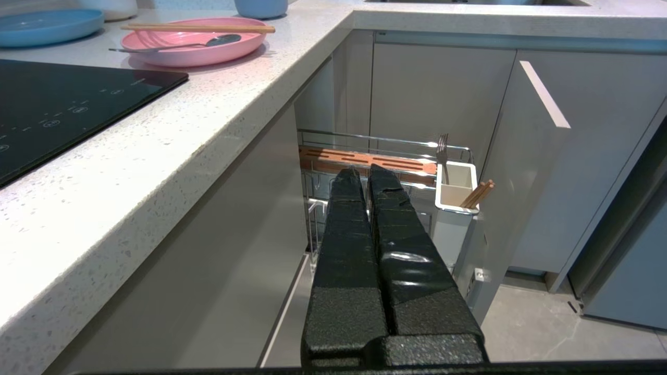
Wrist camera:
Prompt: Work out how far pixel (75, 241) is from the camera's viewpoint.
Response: Approx. 0.188 meters.

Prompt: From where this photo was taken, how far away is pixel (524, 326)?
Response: Approx. 1.019 meters.

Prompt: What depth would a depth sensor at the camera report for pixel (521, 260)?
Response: Approx. 1.063 meters.

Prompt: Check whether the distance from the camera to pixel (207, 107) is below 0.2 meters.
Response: No.

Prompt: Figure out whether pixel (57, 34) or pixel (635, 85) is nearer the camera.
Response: Pixel (57, 34).

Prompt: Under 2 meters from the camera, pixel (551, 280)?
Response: Yes.

